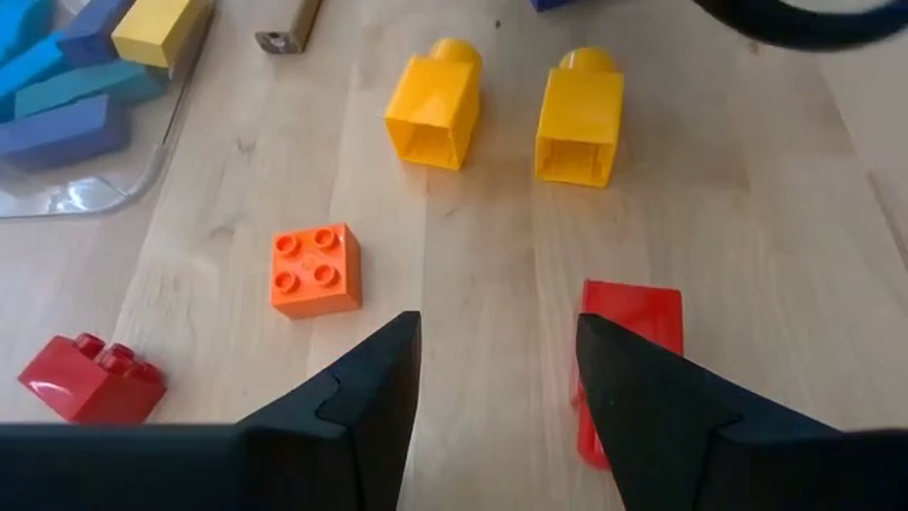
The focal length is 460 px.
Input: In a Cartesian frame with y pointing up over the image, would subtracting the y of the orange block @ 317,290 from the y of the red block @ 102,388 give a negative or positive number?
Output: negative
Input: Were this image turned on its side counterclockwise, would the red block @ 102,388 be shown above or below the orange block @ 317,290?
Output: below
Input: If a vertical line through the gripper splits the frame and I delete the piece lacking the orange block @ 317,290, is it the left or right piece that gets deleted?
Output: right
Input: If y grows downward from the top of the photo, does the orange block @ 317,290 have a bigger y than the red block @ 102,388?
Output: no
